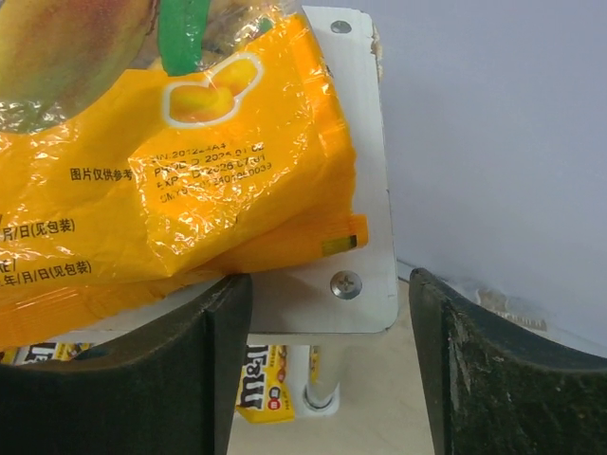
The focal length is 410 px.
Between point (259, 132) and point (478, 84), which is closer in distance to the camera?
point (259, 132)

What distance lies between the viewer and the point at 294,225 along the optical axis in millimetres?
127

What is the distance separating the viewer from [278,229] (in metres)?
0.12

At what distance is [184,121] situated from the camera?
122 millimetres

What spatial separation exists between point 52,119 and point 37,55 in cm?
2.2

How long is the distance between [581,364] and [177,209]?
96mm

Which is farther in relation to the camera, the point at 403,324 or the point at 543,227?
the point at 403,324

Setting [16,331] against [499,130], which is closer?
[16,331]

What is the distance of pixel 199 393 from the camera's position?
9.4 cm

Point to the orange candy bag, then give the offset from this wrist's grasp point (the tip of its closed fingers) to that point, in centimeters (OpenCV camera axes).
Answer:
(115, 161), offset (-6.1, -3.5, -3.4)

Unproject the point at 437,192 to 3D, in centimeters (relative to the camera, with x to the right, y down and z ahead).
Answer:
(14.4, -3.7, 43.4)

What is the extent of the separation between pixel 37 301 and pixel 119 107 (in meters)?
0.06

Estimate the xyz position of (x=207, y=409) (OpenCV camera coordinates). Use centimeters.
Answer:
(-2.3, 4.3, 9.9)

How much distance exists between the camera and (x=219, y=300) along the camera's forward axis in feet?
0.36

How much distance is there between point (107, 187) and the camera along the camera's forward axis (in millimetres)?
113

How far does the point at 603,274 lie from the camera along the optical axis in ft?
1.33

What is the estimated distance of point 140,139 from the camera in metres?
0.12

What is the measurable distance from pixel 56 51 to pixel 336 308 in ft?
0.38
